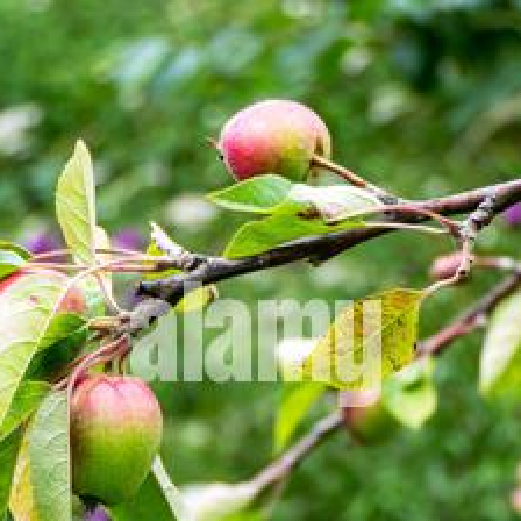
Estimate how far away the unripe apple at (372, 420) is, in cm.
99.5
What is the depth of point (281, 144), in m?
0.608
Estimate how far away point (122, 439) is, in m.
0.533
